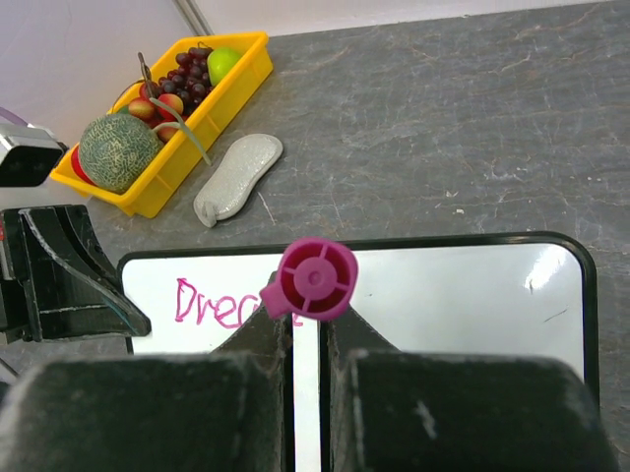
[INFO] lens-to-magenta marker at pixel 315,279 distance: 8 cm
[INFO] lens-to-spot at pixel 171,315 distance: 27 cm
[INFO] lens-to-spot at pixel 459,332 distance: 20 cm
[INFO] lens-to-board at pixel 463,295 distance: 20 cm
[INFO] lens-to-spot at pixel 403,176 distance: 44 cm
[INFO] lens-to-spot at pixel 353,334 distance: 9 cm
